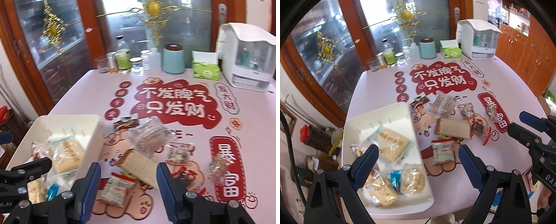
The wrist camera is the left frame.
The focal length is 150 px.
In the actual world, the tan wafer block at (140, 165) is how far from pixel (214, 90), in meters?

My estimate is 0.467 meters.

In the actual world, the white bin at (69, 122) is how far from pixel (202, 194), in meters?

My estimate is 0.418 meters.

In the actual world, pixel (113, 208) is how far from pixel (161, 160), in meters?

My estimate is 0.168 meters.

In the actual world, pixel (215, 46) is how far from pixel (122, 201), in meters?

My estimate is 0.786 meters.

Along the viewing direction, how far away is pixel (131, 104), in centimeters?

The camera is 56.0 centimeters from pixel (131, 104).

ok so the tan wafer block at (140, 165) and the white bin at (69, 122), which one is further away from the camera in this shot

The white bin is farther.

